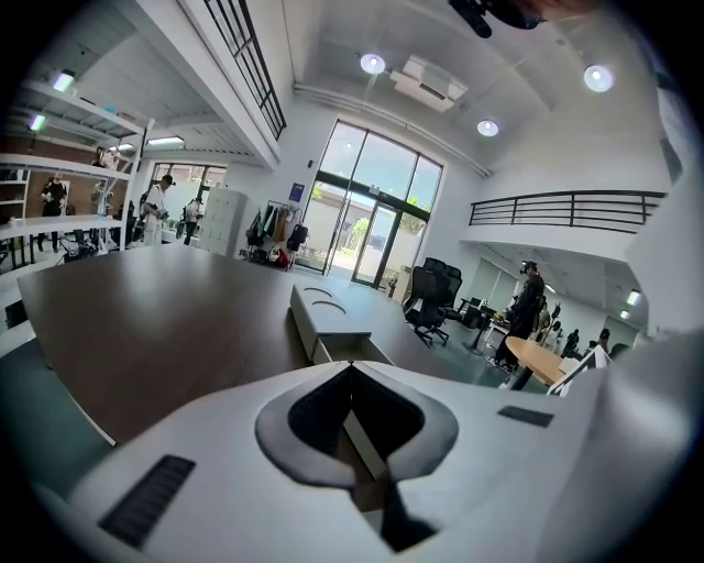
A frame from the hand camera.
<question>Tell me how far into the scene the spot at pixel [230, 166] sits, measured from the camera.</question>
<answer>The camera is 338 cm from the spot at pixel [230, 166].</answer>
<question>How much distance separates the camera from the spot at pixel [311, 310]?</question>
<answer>It's 34 cm away.</answer>
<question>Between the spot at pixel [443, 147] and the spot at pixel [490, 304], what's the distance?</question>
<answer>It's about 595 cm.</answer>
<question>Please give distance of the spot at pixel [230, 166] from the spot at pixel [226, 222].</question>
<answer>That's roughly 168 cm.</answer>
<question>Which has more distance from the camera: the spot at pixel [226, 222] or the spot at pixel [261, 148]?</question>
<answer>Probably the spot at pixel [226, 222].</answer>
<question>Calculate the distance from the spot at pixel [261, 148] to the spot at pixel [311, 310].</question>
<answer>approx 398 cm</answer>
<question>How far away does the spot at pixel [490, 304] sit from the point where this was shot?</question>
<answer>Its depth is about 547 cm.</answer>
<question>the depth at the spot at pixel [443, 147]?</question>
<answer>Close to 378 cm.</answer>
